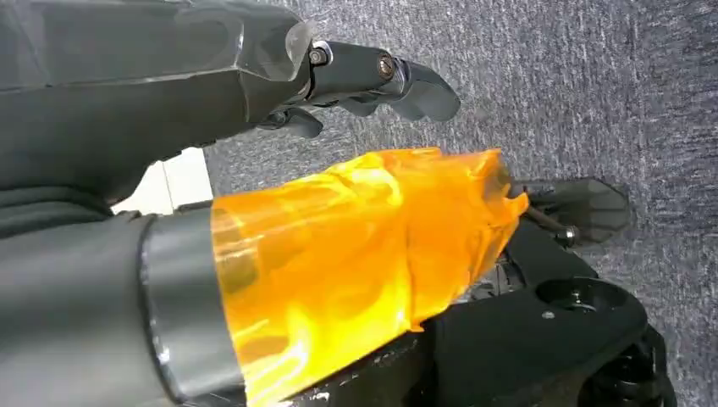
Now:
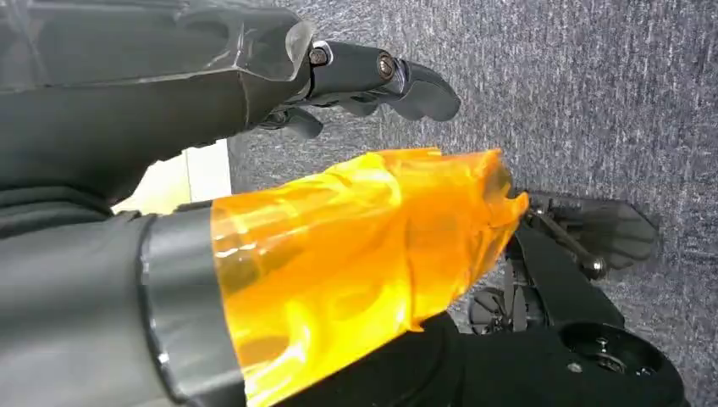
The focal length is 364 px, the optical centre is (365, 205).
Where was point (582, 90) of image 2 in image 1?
[533, 81]
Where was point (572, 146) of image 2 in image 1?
[535, 134]
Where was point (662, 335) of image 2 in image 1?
[653, 299]
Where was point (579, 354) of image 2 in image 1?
[555, 306]
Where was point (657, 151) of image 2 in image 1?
[611, 125]
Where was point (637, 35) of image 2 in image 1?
[571, 25]
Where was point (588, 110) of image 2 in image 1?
[542, 99]
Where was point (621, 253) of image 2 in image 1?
[599, 227]
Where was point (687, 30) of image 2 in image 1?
[613, 15]
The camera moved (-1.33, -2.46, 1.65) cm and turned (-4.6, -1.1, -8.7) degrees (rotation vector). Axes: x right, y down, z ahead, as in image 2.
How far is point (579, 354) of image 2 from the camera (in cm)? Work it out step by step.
Match in image 1: (555, 306)
Lens distortion: small
Without the rotation = (555, 306) rotated by (4.6, 1.1, 8.7) degrees = (545, 304)
Shift in y = 304 - 354 = -50 px
Pixels from centre = 304 - 205 = 99 px
Depth = (focal length · move down - pixels from centre · move ahead) / shift = (364 · (-2.46) - 99 · 1.65) / (-50) = (-895.44 - 163.35) / (-50) = -1058.79 / (-50) = 21.2 cm
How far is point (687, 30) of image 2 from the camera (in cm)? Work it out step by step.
Match in image 1: (613, 15)
Lens distortion: small
Without the rotation = (613, 15) rotated by (4.6, 1.1, 8.7) degrees = (664, 17)
Shift in x = 664 - 687 = -23 px
Pixels from centre = 664 - 365 = 299 px
Depth = (focal length · move right - pixels from centre · move ahead) / shift = (364 · (-1.33) - 299 · 1.65) / (-23) = (-484.12 - 493.35) / (-23) = -977.47 / (-23) = 42.5 cm
